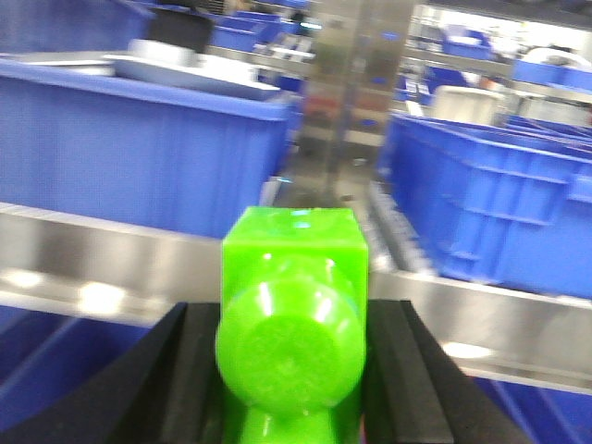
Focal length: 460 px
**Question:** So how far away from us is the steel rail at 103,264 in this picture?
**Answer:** 0.484 meters

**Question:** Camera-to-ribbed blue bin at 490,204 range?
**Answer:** 0.507 meters

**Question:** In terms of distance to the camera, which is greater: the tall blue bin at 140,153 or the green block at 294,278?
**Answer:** the tall blue bin

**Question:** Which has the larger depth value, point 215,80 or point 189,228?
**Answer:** point 215,80

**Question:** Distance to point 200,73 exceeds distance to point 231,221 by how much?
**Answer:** 0.081 meters

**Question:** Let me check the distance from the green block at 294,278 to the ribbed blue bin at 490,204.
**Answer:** 0.471 meters

